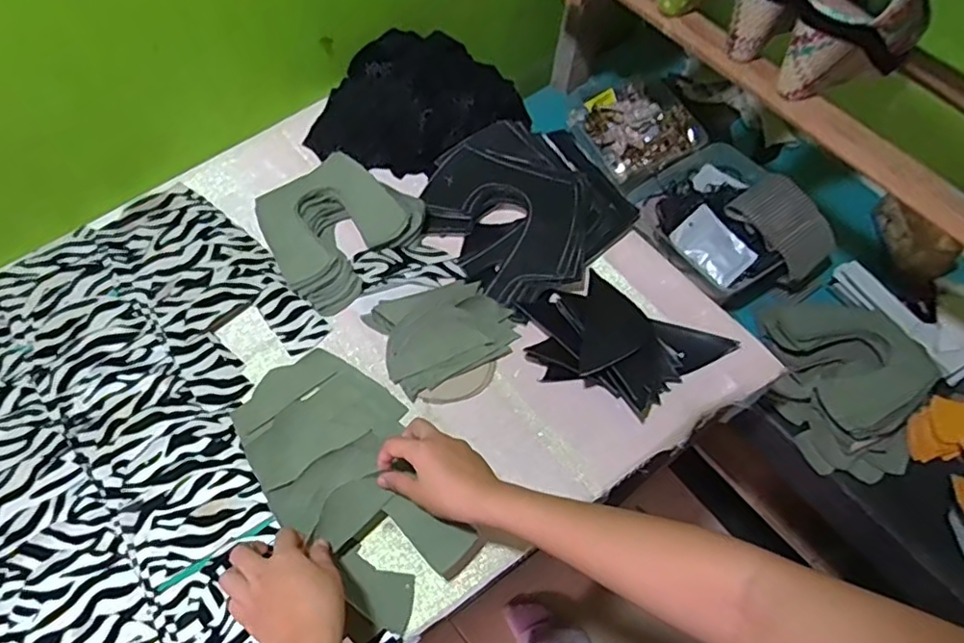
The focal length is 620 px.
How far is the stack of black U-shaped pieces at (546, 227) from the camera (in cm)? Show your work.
Edges: (459, 144), (581, 279)
Real size ≈ 21.0 cm
Size in pixels = √((581 − 459)² + (279 − 144)²) = 182 px
Distance = focal length × real size ÷ size in pixels = 620 × 21.0 ÷ 182 = 71.5 cm
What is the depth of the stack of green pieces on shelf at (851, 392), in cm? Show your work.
Edges: (862, 308), (862, 483)
Real size ≈ 21.3 cm
Size in pixels = 483 − 308 = 175 px
Distance = focal length × real size ÷ size in pixels = 620 × 21.3 ÷ 175 = 75.5 cm
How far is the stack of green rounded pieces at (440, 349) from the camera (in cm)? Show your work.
Edges: (364, 322), (516, 323)
Real size ≈ 16.0 cm
Size in pixels = √((516 − 364)² + (323 − 322)²) = 152 px
Distance = focal length × real size ÷ size in pixels = 620 × 16.0 ÷ 152 = 65.3 cm
